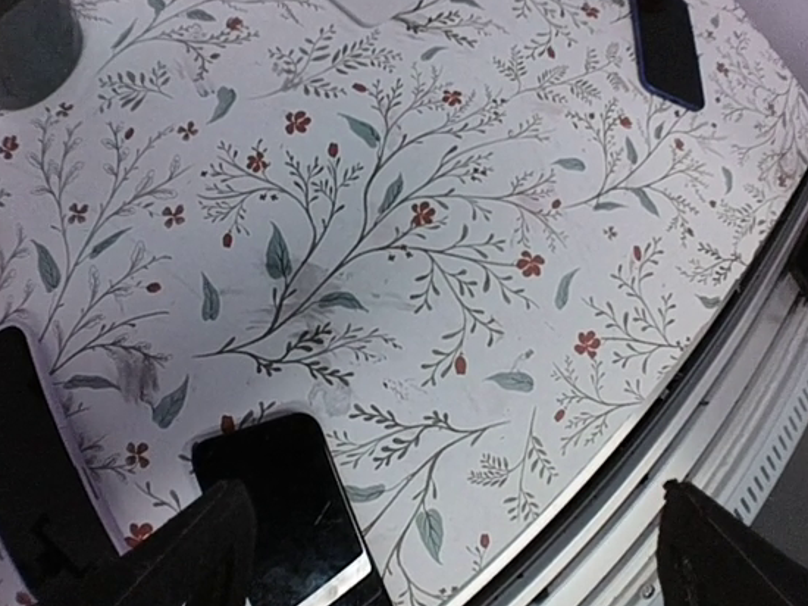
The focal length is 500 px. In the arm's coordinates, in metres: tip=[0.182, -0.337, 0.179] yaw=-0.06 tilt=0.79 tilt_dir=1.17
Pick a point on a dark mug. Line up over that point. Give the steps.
Dark mug: at (47, 47)
Where the gripper would land: (352, 448)
Error right in the picture ≈ -0.207 m
Error up in the picture ≈ 0.205 m
Picture right, in the arm's axes = (cos(yaw), sin(yaw)) = (cos(-0.06), sin(-0.06)) = (0.998, -0.060)
Picture up, in the arm's axes = (-sin(yaw), cos(yaw)) = (0.060, 0.998)
Move = error right × picture right + error up × picture up = -0.207 × (0.998, -0.060) + 0.205 × (0.060, 0.998) = (-0.194, 0.217) m
Target = tip + move = (0.182, -0.337) + (-0.194, 0.217) = (-0.012, -0.120) m
Length of the move = √((-0.194)² + 0.217²) = 0.291 m
Lined up before the move (within 0.02 m)? 0.291 ≥ 0.02, so no
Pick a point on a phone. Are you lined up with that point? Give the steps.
Phone: at (667, 56)
Where the gripper would land: (352, 448)
Error right in the picture ≈ 0.258 m
Error up in the picture ≈ 0.315 m
Picture right, in the arm's axes = (cos(yaw), sin(yaw)) = (cos(-0.06), sin(-0.06)) = (0.998, -0.060)
Picture up, in the arm's axes = (-sin(yaw), cos(yaw)) = (0.060, 0.998)
Move = error right × picture right + error up × picture up = 0.258 × (0.998, -0.060) + 0.315 × (0.060, 0.998) = (0.276, 0.299) m
Target = tip + move = (0.182, -0.337) + (0.276, 0.299) = (0.458, -0.038) m
Length of the move = √(0.276² + 0.299²) = 0.407 m
Lined up (within 0.02 m)? 0.407 ≥ 0.02, so no
